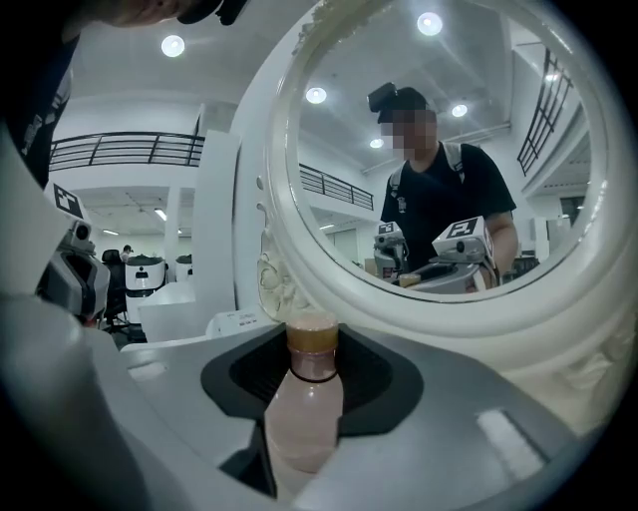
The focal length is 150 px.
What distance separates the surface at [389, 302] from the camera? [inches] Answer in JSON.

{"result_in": 5}

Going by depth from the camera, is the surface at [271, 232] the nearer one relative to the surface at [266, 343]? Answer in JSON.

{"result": false}

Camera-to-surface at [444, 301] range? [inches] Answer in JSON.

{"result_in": 4}

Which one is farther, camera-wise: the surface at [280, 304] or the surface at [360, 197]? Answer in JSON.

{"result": "surface at [360, 197]"}

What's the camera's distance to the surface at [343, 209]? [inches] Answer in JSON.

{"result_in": 176}

